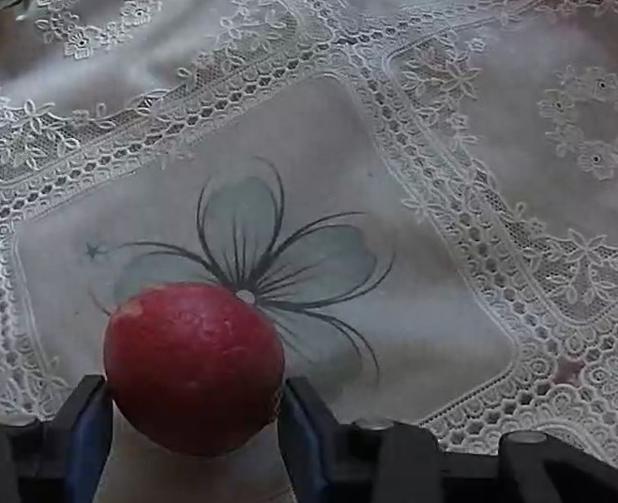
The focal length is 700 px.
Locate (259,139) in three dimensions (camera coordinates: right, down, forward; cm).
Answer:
(-1.5, -3.4, 21.3)

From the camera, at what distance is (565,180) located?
20.9 cm

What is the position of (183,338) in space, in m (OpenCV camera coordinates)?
(-0.023, 0.016, 0.127)

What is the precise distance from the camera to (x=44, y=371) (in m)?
0.182

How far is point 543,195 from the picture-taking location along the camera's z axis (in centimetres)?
20.6

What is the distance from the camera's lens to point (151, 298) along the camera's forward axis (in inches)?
5.29

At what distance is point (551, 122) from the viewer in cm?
21.8

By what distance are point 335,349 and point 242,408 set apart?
0.058 m

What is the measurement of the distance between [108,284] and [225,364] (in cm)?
8.0

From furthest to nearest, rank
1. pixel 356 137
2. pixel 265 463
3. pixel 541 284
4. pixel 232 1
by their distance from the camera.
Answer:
1. pixel 232 1
2. pixel 356 137
3. pixel 541 284
4. pixel 265 463

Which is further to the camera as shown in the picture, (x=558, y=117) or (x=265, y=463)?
(x=558, y=117)

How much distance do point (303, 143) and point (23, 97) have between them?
0.325 feet

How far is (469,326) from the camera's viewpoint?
0.613 ft

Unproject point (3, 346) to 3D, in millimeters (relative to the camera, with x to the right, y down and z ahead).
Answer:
(-87, 28, 186)

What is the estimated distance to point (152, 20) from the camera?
0.233 meters

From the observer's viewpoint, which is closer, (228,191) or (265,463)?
(265,463)

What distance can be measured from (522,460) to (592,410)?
3.80 inches

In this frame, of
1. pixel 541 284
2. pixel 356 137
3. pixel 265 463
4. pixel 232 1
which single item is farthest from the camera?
pixel 232 1

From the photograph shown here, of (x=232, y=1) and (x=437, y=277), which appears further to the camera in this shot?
(x=232, y=1)

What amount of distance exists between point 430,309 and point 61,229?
11.2cm

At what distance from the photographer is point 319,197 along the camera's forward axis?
205 millimetres

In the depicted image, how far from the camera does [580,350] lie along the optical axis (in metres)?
0.180

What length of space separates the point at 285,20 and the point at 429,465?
7.17 inches
